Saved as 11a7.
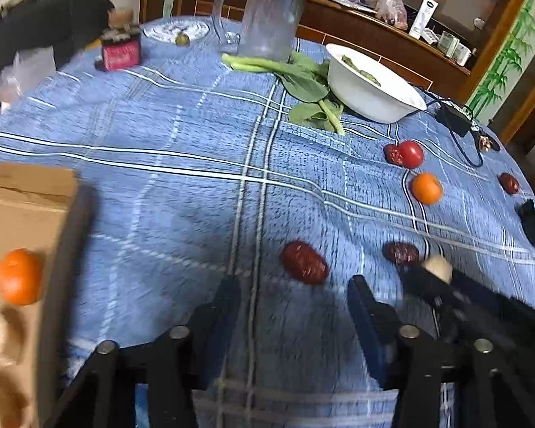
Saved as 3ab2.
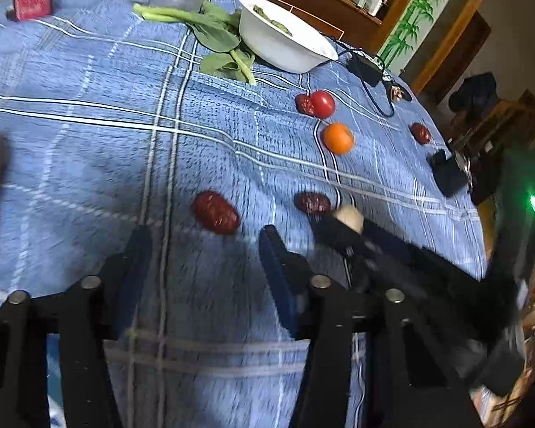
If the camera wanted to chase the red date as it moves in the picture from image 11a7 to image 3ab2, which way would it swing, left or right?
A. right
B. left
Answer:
B
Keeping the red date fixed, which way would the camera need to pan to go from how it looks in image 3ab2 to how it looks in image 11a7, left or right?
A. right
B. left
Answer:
B
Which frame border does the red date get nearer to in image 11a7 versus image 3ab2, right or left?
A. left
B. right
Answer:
B
